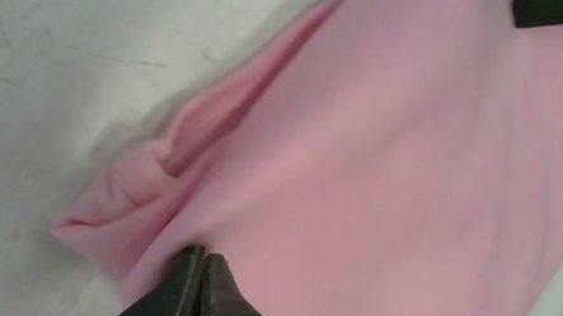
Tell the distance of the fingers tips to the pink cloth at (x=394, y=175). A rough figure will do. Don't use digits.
One hundred eight millimetres

